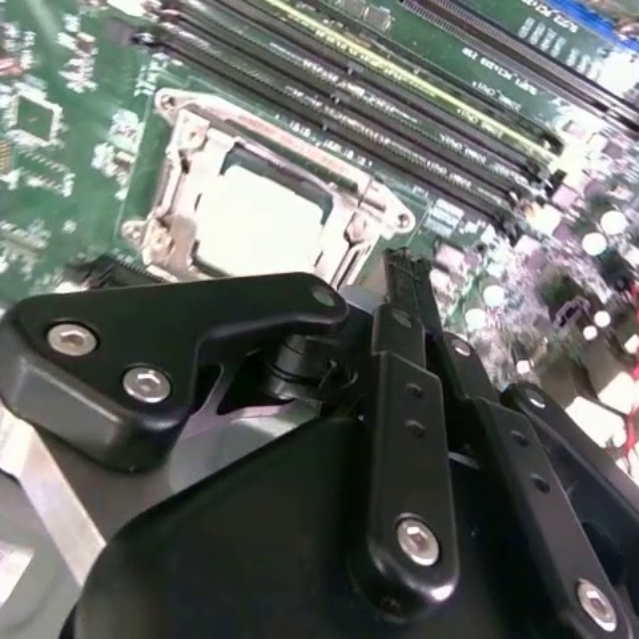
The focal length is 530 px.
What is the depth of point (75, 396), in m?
0.067
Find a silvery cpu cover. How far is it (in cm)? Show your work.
Pixel: (179, 200)
Edge pixels: (161, 179), (391, 236)
Size in pixels = √((391 − 161)² + (236 − 179)²) = 237 px
Physical size ≈ 8.9 cm
Depth = focal length × physical size / size in pixels = 530 × 8.9 / 237 = 19.9 cm
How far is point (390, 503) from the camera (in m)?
0.066
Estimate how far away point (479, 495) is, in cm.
8.5
